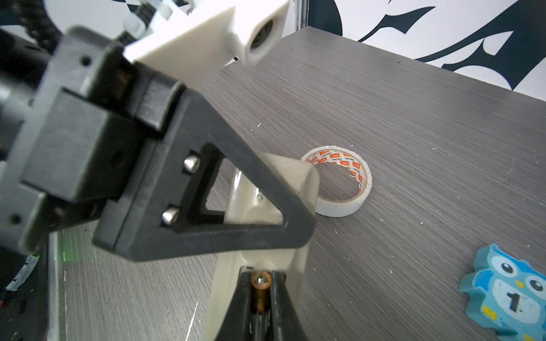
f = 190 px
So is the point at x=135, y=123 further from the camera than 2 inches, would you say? Yes
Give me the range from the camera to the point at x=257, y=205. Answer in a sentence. That's 3.8 inches.
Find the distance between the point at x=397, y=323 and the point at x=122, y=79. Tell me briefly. Best guess: 10.1 inches.
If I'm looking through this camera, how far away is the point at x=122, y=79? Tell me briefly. Looks like 2.5 inches.
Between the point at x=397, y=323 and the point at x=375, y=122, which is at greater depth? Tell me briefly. The point at x=375, y=122, by depth.
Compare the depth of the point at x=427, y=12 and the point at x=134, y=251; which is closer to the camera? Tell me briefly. Looks like the point at x=134, y=251.
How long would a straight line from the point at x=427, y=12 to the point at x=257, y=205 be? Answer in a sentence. The distance is about 22.1 inches.
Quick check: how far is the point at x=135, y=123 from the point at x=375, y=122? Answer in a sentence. I'd say 14.0 inches.
